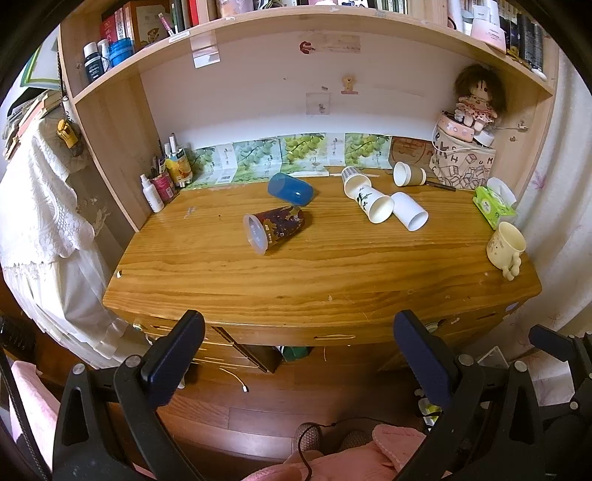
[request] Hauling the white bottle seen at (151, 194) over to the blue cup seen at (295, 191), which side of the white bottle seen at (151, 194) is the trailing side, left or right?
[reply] Left.
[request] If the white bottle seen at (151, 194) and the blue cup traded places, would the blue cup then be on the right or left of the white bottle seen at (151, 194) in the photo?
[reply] Left.
